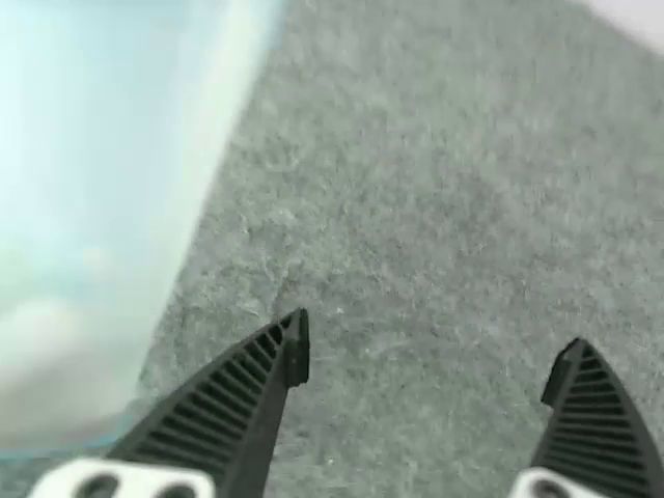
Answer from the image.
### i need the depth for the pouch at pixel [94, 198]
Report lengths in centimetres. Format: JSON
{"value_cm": 26.2}

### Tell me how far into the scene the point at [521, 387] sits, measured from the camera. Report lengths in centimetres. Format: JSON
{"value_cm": 25.8}

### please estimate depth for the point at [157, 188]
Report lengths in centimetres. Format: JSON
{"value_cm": 26.7}

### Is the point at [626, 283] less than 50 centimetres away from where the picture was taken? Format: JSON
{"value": true}

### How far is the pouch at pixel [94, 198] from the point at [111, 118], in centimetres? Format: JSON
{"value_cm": 5.1}

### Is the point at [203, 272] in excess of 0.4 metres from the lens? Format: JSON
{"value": false}

